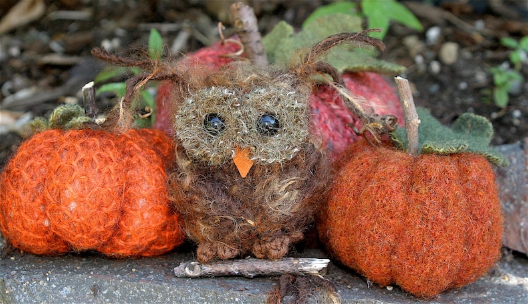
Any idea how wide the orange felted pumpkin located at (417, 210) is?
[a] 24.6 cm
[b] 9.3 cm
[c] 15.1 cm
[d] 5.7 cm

[b] 9.3 cm

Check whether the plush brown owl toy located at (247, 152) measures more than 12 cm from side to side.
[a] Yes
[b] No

[b] No

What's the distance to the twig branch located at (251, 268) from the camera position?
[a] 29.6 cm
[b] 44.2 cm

[b] 44.2 cm

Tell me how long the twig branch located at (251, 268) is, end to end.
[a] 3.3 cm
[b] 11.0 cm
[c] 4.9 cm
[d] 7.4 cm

[d] 7.4 cm

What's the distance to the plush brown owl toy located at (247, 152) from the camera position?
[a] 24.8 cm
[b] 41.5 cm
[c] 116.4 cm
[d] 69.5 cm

[b] 41.5 cm

